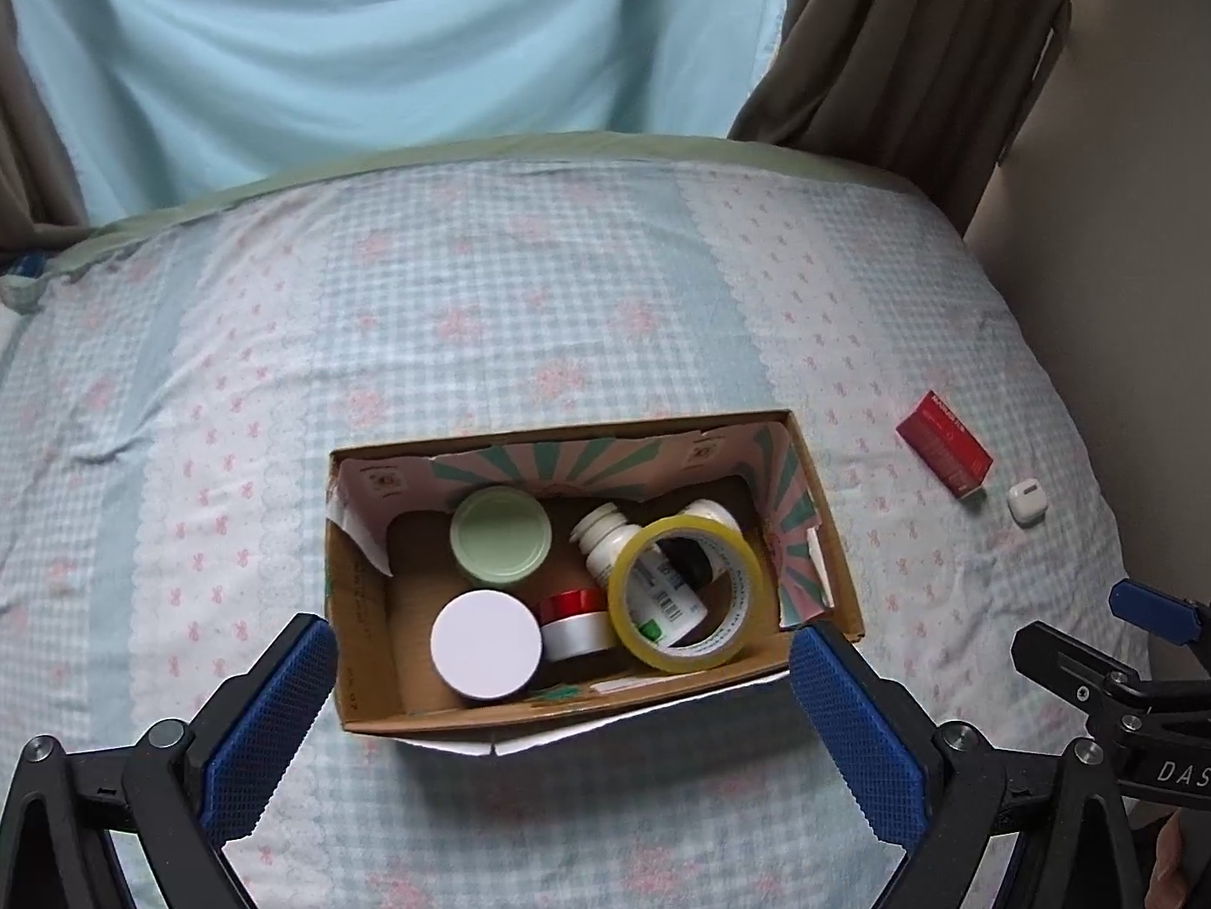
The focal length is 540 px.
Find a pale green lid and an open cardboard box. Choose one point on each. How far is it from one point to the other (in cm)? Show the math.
Pale green lid: at (501, 534), depth ≈ 36.3 cm
Open cardboard box: at (370, 660), depth ≈ 31.0 cm
Gap across the image ≈ 11.0 cm
Depth gap = 36.3 - 31.0 = 5.3 cm
Straight-line distance = sqrt(gap across the image^2 + depth gap^2) = sqrt(11.0^2 + 5.3^2) = 12.2 cm
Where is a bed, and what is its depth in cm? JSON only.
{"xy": [129, 458], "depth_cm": 40.6}
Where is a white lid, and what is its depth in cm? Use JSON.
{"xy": [485, 644], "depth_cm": 31.6}
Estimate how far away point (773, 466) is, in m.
0.382
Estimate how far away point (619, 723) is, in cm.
34.9
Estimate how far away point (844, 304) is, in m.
0.537
